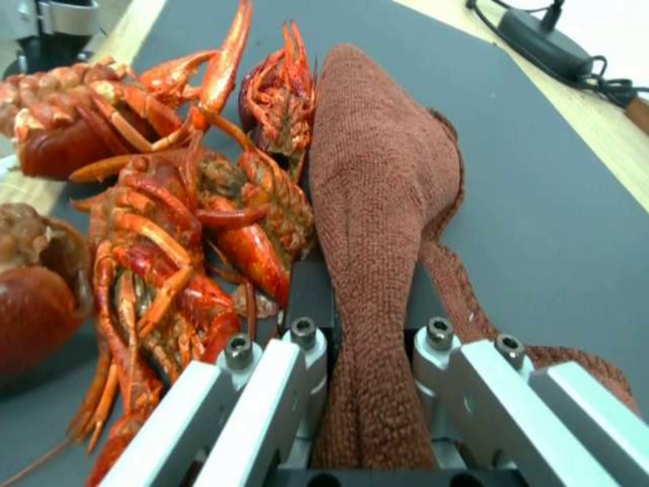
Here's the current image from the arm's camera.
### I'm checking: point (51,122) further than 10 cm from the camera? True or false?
True

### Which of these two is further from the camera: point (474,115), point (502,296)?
Point (474,115)

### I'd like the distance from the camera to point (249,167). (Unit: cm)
14.3 cm

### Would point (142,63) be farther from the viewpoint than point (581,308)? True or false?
True

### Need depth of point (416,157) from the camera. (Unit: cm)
13.6 cm

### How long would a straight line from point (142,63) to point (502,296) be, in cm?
23.4 cm

